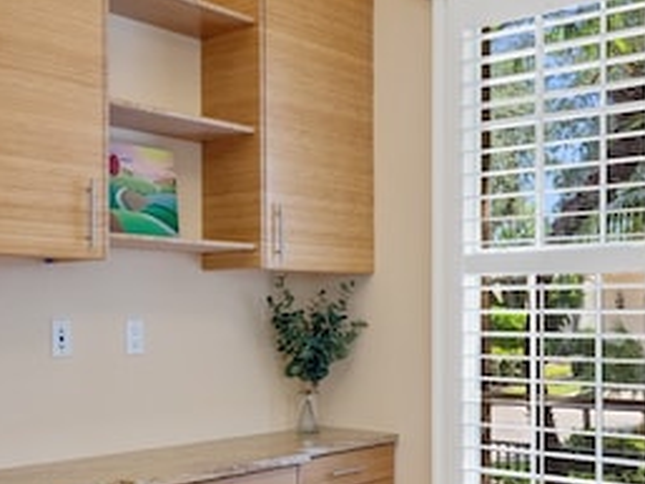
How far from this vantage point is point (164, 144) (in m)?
3.50

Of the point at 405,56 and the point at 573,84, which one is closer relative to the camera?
the point at 573,84

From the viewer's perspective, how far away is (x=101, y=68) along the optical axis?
295cm

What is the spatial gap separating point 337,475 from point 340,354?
0.49m

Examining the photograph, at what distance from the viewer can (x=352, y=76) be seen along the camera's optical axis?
3.70m

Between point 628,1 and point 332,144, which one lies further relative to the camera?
point 332,144

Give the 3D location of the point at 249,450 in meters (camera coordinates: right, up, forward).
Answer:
(-0.23, -0.70, 3.32)

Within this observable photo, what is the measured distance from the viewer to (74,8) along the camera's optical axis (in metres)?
2.90

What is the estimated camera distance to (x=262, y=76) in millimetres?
3399

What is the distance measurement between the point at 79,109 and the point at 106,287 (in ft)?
2.23

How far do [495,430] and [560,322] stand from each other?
1.50ft

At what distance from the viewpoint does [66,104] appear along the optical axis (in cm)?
287

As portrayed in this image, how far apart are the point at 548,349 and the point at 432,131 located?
93 centimetres

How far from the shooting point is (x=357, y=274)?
3.76 meters

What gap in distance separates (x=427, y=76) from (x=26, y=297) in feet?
5.08

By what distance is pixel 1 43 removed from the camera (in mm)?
2756

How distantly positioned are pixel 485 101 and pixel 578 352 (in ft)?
3.09

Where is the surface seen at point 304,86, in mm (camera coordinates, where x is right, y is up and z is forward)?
(-49, 546, 3522)

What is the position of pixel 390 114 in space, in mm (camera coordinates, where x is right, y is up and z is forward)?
(265, 483, 3726)

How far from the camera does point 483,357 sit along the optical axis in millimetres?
3322

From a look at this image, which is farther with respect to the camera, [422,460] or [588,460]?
[422,460]
